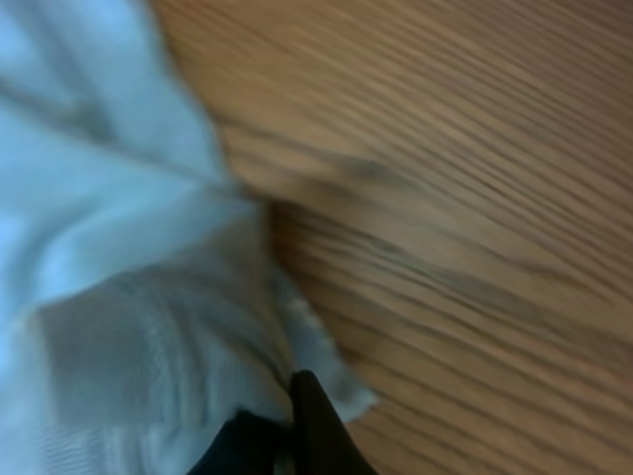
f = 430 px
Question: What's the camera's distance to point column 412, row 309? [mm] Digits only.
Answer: 160

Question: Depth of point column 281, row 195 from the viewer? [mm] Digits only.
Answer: 161

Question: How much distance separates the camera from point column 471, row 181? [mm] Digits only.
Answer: 160

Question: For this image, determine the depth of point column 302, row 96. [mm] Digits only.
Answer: 161

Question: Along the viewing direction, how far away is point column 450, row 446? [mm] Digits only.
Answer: 160

